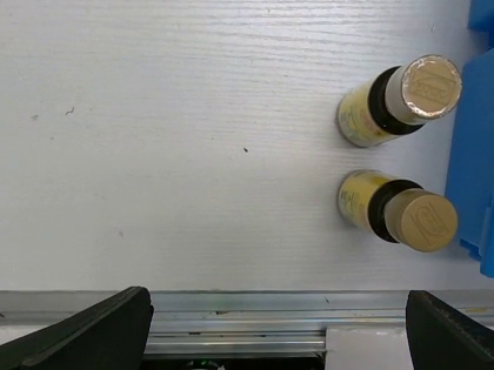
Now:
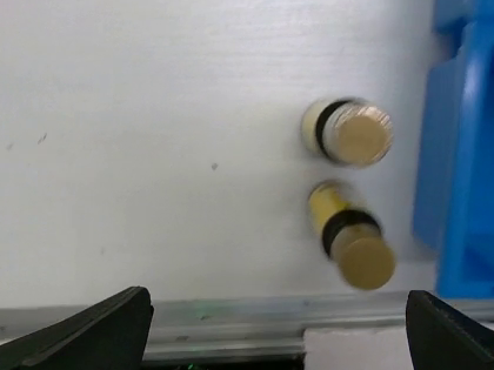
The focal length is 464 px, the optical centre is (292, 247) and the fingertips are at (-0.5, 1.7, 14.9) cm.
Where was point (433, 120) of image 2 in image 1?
[471, 112]
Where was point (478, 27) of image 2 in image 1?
out of view
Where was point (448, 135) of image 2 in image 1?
out of view
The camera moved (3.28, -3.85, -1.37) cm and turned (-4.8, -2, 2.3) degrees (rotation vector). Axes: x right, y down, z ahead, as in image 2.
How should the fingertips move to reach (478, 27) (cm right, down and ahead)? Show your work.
Same point in image 1: out of view, so can't triangulate
Depth ≈ 23.1 cm
Right of the camera ≈ 9.4 cm
Down from the camera ≈ -11.1 cm
From the fingertips = (right, down, depth) - fingertips = (9.4, -11.1, 23.1) - (-0.5, 1.7, 14.9) = (9.9, -12.8, 8.2) cm
Between the fingers? no
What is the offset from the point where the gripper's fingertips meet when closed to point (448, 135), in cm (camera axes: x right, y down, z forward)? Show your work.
Same point in image 1: out of view, so can't triangulate
Depth ≈ 28.4 cm
Right of the camera ≈ 9.7 cm
Down from the camera ≈ -6.9 cm
From the fingertips = (right, down, depth) - fingertips = (9.7, -6.9, 28.4) - (-0.5, 1.7, 14.9) = (10.2, -8.6, 13.5) cm
Between the fingers? no
